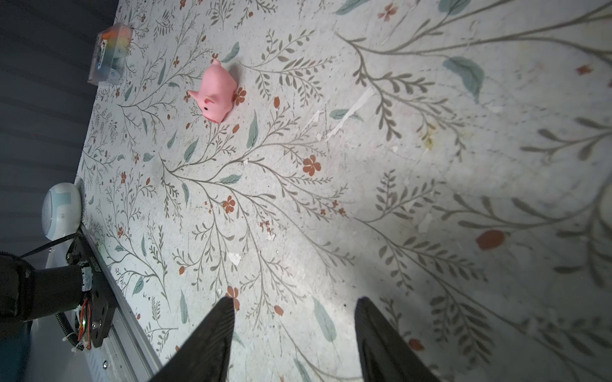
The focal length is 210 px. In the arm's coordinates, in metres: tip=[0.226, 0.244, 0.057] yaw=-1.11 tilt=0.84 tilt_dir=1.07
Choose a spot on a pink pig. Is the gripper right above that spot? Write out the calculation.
Pink pig: at (217, 88)
Going straight down, the gripper lands at: (334, 284)
Error right in the picture ~ -0.092 m
Error up in the picture ~ 0.147 m
Picture right, in the arm's axes = (cos(yaw), sin(yaw)) = (cos(-1.11), sin(-1.11)) = (0.445, -0.896)
Picture up, in the arm's axes = (-sin(yaw), cos(yaw)) = (0.896, 0.445)
Move = error right * picture right + error up * picture up = -0.092 * (0.445, -0.896) + 0.147 * (0.896, 0.445) = (0.091, 0.148) m
New position = tip + move = (0.226, 0.244) + (0.091, 0.148) = (0.317, 0.392) m
Length of the move = sqrt(0.091**2 + 0.148**2) = 0.174 m
Lined up (within 0.02 m)? 0.174 >= 0.02, so no
